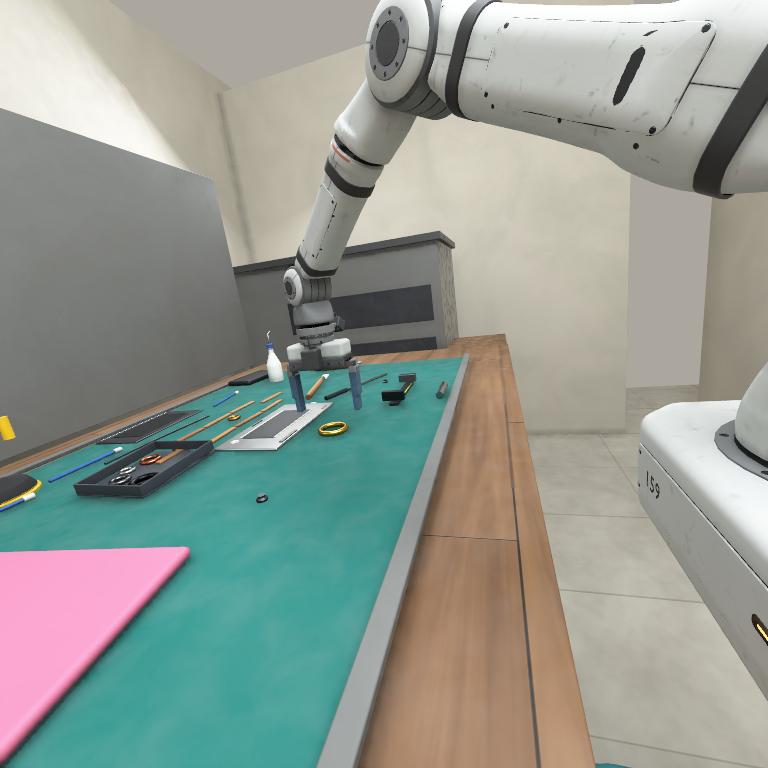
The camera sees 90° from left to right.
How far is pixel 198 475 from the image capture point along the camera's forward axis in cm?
63.2

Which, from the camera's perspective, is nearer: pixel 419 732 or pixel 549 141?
pixel 419 732

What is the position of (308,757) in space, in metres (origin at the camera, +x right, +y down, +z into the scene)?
(-0.044, 0.218, 0.222)

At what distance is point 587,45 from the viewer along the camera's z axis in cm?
26.6

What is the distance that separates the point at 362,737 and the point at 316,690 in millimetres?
50

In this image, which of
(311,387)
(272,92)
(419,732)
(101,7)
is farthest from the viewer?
(272,92)

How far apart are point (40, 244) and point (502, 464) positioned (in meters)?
1.239

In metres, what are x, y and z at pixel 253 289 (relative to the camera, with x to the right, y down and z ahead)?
(-0.623, -0.451, 1.817)

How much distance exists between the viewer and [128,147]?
1743 millimetres

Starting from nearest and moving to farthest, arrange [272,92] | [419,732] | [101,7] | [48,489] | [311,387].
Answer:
1. [419,732]
2. [48,489]
3. [311,387]
4. [101,7]
5. [272,92]

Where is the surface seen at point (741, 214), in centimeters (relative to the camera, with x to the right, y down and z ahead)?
(167.6, -79.5, 178.3)

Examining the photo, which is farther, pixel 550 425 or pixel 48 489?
pixel 550 425

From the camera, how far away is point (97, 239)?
1125mm

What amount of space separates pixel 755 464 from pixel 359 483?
407mm

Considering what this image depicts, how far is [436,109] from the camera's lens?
413 millimetres

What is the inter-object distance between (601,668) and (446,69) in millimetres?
1292

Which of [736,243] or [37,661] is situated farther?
[736,243]

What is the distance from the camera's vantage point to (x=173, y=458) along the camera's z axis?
27.96 inches

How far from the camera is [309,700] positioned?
254 millimetres

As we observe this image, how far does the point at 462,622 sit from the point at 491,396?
0.606m

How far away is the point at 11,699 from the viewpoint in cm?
26.8

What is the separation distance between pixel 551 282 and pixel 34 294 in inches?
86.40

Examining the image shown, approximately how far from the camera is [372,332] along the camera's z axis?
171.6 cm
